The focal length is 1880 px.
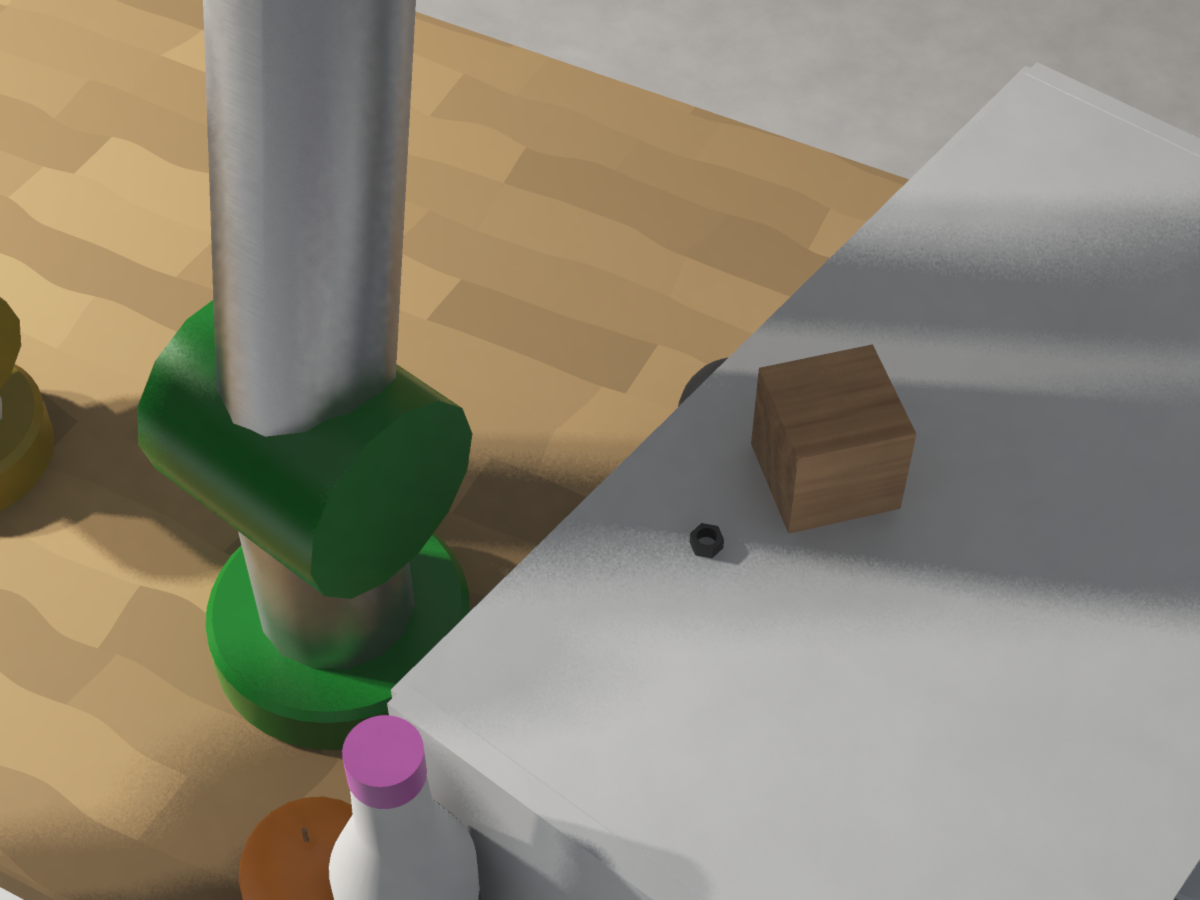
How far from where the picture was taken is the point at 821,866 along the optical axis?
712 mm

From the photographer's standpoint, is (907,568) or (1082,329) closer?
(907,568)

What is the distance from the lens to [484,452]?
1.075 meters

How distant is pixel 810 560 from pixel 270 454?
236 mm

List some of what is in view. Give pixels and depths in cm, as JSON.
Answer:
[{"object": "nut", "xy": [709, 533], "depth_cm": 80.6}]

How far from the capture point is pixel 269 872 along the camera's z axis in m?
0.847

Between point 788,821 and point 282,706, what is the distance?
30.9cm

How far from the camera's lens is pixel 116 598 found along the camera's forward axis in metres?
1.011

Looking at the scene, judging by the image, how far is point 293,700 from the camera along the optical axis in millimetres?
931

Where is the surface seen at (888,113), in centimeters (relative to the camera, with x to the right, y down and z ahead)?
(35.3, -41.2, 229.7)

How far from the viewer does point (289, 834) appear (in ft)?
2.802

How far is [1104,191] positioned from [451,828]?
0.464 meters

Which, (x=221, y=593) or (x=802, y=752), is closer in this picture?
(x=802, y=752)

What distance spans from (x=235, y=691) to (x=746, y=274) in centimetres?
42.1

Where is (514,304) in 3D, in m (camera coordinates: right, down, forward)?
(-0.052, -0.089, 1.147)

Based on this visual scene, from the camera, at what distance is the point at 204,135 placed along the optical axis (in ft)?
4.075

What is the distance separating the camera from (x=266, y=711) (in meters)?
0.934

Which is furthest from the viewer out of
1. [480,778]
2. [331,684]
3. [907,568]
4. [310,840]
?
[331,684]
